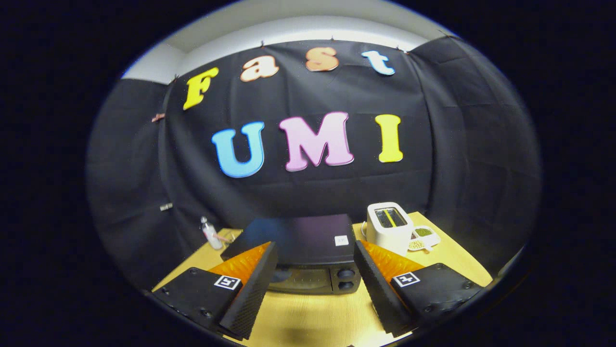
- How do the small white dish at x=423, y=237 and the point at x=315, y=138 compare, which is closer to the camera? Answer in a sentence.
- The small white dish at x=423, y=237 sits closer.
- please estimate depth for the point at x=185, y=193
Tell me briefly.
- Roughly 79.3 cm.
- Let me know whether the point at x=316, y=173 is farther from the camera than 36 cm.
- Yes
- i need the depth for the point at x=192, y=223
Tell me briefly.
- About 81.8 cm from the camera.
